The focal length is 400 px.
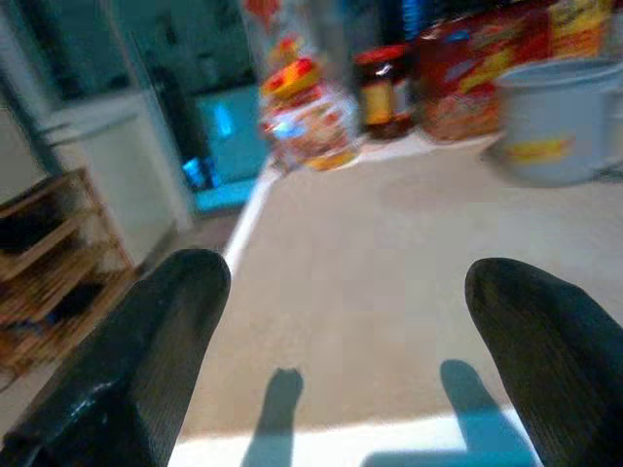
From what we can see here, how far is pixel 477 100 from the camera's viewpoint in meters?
0.436

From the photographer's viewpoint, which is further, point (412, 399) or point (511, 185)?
point (511, 185)

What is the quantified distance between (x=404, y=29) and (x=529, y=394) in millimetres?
562

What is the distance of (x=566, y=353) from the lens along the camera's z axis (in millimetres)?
66

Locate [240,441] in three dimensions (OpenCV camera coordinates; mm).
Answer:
(-32, 89, 170)

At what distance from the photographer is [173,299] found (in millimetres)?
73

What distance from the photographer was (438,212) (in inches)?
12.48

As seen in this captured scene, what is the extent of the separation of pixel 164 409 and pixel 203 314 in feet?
0.073

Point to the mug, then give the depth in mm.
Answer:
(558, 130), 285 mm

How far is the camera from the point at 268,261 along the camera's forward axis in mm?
301

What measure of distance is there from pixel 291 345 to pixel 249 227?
0.173 meters

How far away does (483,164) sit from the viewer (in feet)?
1.260

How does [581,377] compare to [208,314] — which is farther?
[208,314]

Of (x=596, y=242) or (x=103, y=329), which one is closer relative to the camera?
(x=103, y=329)

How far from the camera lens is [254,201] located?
0.423 meters

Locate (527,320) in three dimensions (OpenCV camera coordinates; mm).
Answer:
(41, 17, 77)

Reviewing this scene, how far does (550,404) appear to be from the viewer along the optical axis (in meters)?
0.070

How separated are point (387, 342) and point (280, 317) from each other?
0.067 metres
